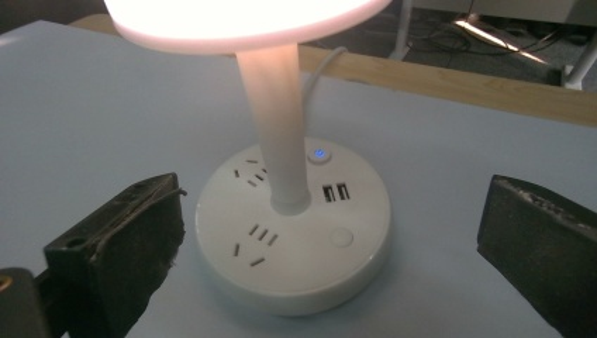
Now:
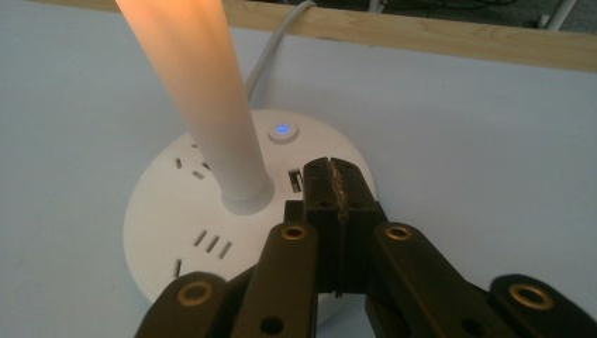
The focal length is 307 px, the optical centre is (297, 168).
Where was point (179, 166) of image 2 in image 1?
[237, 176]
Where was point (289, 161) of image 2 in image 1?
[323, 178]
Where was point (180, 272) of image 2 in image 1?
[238, 253]
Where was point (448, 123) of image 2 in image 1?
[455, 159]
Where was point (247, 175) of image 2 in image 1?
[295, 184]
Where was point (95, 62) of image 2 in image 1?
[162, 88]
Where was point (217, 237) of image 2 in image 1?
[266, 230]
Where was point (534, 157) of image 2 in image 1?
hidden
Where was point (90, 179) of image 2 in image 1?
hidden
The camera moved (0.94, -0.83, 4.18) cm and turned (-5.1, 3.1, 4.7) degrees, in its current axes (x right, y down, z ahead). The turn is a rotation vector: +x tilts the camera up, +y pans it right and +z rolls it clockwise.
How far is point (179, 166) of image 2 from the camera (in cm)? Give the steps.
In image 1: (237, 176)
Lens distortion: small
Corrected for the turn = (237, 176) rotated by (5.1, -3.1, -4.7) degrees = (219, 154)
Disparity in x = 219 - 179 = 40 px
Pixels from centre = 219 - 297 = -78 px
Depth = (focal length * move right - pixels from centre * move ahead) / disparity = (307 * 0.94 - (-78) * 4.18) / 40 = (288.58 - (-326.04)) / 40 = 614.62 / 40 = 15.4 cm
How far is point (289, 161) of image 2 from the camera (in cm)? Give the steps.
In image 1: (323, 178)
Lens distortion: small
Corrected for the turn = (323, 178) rotated by (5.1, -3.1, -4.7) degrees = (306, 149)
Disparity in x = 306 - 289 = 17 px
Pixels from centre = 306 - 297 = 9 px
Depth = (focal length * move right - pixels from centre * move ahead) / disparity = (307 * 0.94 - 9 * 4.18) / 17 = (288.58 - 37.62) / 17 = 250.96 / 17 = 14.8 cm
